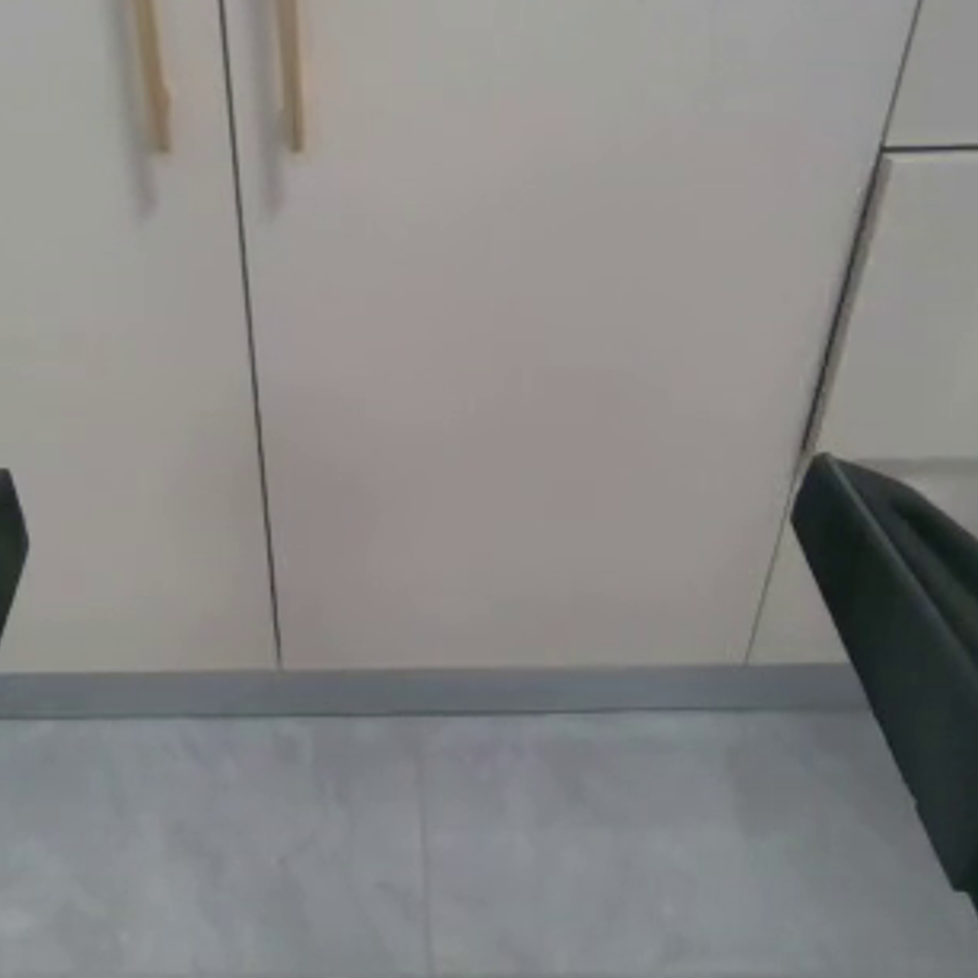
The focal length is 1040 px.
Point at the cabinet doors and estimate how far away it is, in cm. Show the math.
Position in the image: (533, 310)
Edges: (253, 312), (829, 312)
Size in the image = 829 - 253 = 576 px
True size: about 41.7 cm
Depth = focal length * true size / size in the image = 1040 * 41.7 / 576 = 75.3 cm
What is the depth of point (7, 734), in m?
1.049
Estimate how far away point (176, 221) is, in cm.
70.3
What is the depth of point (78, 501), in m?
0.842
